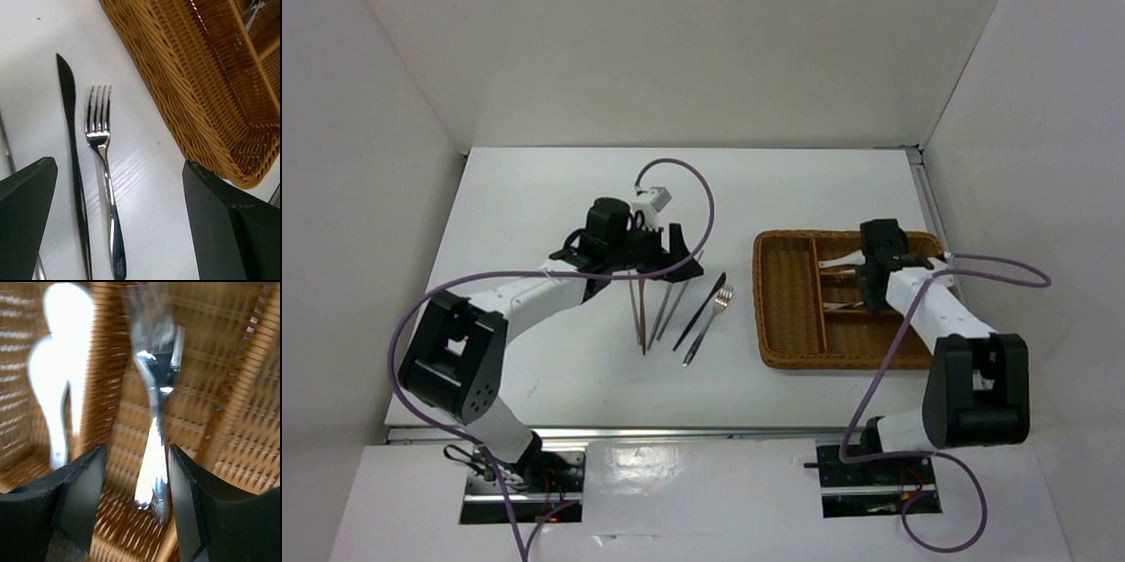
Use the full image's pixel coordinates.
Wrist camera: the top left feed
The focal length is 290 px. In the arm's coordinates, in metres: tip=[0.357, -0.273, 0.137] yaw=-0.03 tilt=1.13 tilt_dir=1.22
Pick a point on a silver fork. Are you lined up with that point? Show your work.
Silver fork: pixel (99, 127)
Going straight down, the gripper lands at: (42, 169)
Gap right in the picture ≈ 0.051 m
Gap up in the picture ≈ 0.042 m
Picture right, in the arm's axes = (cos(yaw), sin(yaw)) = (cos(-0.03), sin(-0.03)) = (1.000, -0.030)
Picture up, in the arm's axes = (-sin(yaw), cos(yaw)) = (0.030, 1.000)
Move = gap right × picture right + gap up × picture up = 0.051 × (1.000, -0.030) + 0.042 × (0.030, 1.000) = (0.052, 0.040) m
Goal = tip + move = (0.357, -0.273) + (0.052, 0.040) = (0.409, -0.233) m
Distance to move = √(0.052² + 0.040²) = 0.066 m
Lined up (within 0.02 m)? 0.066 ≥ 0.02, so no
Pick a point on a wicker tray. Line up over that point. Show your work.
Wicker tray: pixel (188, 86)
Going straight down, the gripper lands at: (42, 169)
Gap right in the picture ≈ 0.113 m
Gap up in the picture ≈ 0.078 m
Picture right, in the arm's axes = (cos(yaw), sin(yaw)) = (cos(-0.03), sin(-0.03)) = (1.000, -0.030)
Picture up, in the arm's axes = (-sin(yaw), cos(yaw)) = (0.030, 1.000)
Move = gap right × picture right + gap up × picture up = 0.113 × (1.000, -0.030) + 0.078 × (0.030, 1.000) = (0.115, 0.075) m
Goal = tip + move = (0.357, -0.273) + (0.115, 0.075) = (0.472, -0.198) m
Distance to move = √(0.115² + 0.075²) = 0.137 m
Lined up already (within 0.02 m)? 0.137 ≥ 0.02, so no
